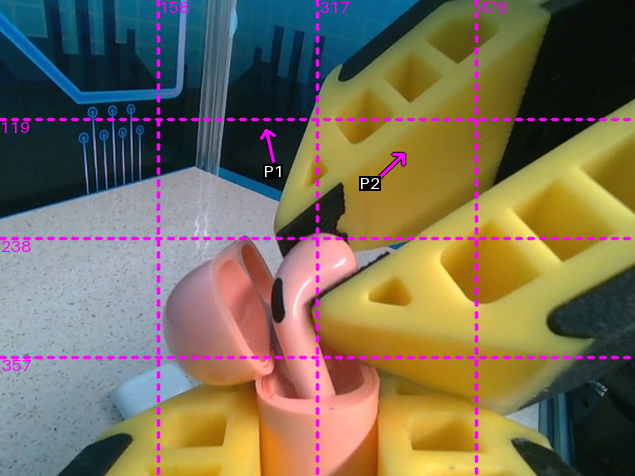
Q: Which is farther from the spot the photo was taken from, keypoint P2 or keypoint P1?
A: Keypoint P1 is farther.
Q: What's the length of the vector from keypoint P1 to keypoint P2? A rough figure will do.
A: Somewhere around 79 cm.
